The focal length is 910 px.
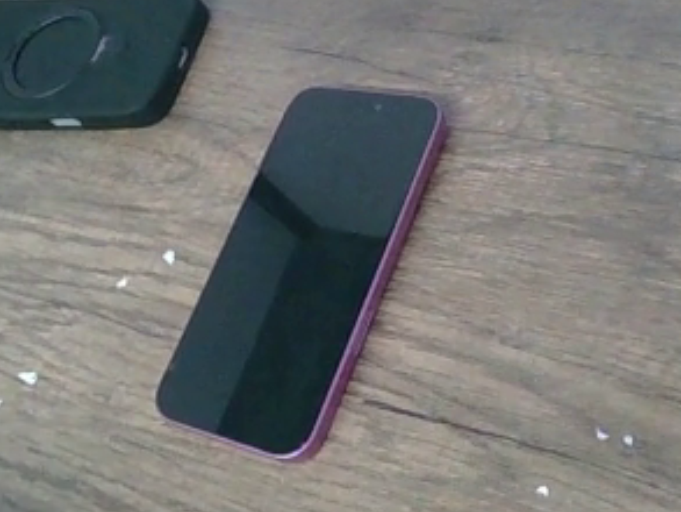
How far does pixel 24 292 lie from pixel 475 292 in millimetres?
204

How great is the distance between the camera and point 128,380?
0.36 m

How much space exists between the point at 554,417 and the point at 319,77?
0.19 meters

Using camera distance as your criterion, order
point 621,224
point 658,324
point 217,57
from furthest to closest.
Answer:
point 217,57 → point 621,224 → point 658,324

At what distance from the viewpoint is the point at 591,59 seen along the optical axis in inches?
13.41

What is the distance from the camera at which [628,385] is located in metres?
0.28

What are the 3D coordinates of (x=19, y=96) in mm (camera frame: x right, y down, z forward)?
(-153, -76, 453)

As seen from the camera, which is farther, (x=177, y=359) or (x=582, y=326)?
(x=177, y=359)

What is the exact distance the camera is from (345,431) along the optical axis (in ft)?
1.01

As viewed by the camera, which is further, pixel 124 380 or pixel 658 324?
pixel 124 380

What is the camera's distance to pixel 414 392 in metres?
0.30

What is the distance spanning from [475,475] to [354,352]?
0.204ft

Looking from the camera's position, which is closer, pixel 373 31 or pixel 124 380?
pixel 124 380

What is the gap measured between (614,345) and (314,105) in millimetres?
160

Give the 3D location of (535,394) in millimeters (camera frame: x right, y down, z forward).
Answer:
(63, 45, 287)

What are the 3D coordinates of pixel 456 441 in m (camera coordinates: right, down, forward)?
(0.038, 0.060, 0.290)

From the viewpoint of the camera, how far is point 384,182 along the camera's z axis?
1.119 ft

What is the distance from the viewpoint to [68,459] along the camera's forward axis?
0.35 meters

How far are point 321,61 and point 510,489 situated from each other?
208 mm

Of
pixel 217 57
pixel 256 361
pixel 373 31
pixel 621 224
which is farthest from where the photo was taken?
pixel 217 57

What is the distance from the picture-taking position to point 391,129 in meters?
0.35

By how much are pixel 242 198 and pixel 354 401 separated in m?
0.11

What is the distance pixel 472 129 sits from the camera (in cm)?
34.8
